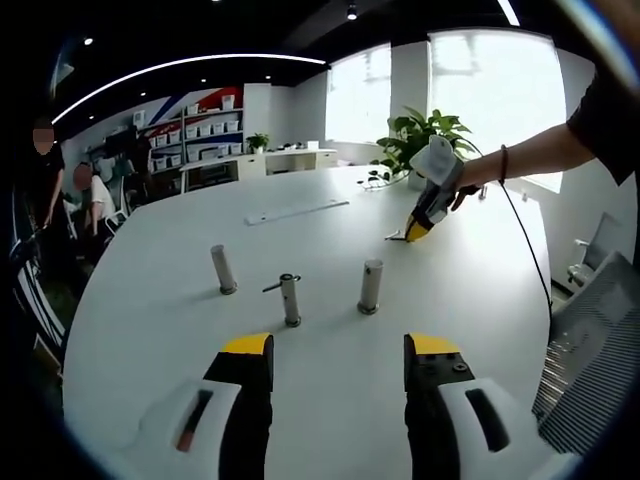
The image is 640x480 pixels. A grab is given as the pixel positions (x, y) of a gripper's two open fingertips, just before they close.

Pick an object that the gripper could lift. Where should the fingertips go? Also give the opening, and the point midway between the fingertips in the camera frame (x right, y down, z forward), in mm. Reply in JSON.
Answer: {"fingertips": [[352, 283], [388, 288]], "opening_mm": 41, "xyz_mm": [41, 47, 229]}

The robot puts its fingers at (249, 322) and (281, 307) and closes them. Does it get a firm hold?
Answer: No

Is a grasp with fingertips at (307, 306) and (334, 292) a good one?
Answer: No

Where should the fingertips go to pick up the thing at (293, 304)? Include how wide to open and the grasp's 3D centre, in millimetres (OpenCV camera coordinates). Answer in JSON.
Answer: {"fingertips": [[272, 310], [299, 293]], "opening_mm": 36, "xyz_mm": [-48, 59, 206]}

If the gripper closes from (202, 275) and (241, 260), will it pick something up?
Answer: Yes

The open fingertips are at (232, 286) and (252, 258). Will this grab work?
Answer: No

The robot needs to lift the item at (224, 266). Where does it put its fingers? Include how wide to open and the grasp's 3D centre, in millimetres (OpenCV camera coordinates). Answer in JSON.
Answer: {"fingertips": [[212, 274], [232, 262]], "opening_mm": 35, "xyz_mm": [-144, 32, 247]}

